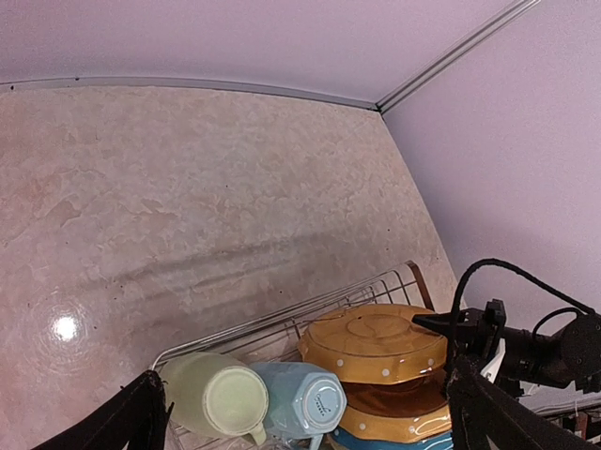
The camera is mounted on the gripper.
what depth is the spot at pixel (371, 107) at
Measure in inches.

34.7

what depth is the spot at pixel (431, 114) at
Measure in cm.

82.7

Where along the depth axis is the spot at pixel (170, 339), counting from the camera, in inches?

13.2

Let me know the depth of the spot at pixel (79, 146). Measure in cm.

34.3

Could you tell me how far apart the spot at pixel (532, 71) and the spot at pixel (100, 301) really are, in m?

0.937

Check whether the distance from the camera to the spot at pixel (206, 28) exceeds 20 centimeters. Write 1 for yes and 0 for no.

1

